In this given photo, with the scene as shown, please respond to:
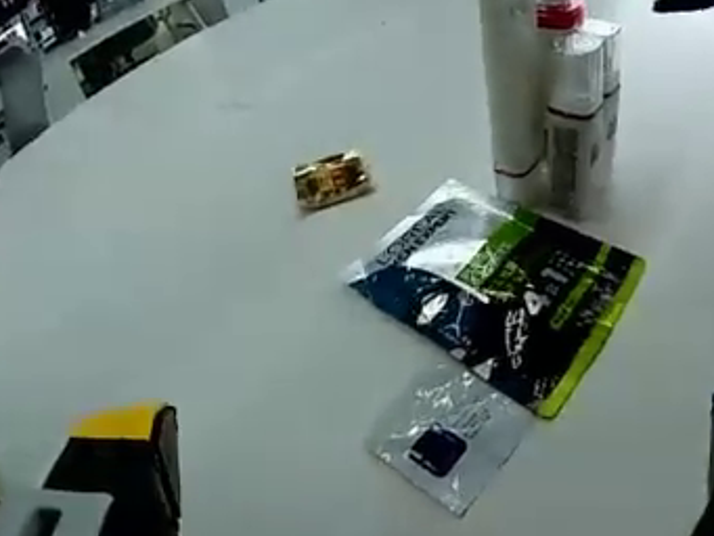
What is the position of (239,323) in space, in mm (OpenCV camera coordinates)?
(-80, 38, 291)

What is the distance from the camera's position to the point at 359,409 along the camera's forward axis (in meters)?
0.230

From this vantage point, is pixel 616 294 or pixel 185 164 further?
pixel 185 164

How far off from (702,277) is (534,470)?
0.511ft

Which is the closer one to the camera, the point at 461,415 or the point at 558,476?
the point at 558,476

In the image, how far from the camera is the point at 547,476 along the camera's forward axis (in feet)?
0.581

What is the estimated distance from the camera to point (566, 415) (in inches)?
7.58

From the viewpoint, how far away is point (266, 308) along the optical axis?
29.3cm

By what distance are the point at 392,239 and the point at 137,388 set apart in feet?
0.692

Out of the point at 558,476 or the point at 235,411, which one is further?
the point at 235,411

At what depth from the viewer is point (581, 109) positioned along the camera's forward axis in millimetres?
209

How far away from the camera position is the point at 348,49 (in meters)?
0.579

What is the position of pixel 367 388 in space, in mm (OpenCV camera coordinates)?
(4, 66, 236)

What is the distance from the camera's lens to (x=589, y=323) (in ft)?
0.715

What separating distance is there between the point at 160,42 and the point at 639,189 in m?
3.337

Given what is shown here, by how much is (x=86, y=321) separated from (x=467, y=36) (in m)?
0.559

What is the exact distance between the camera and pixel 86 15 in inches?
106.66

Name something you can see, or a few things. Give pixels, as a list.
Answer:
- small clear packet (444, 436)
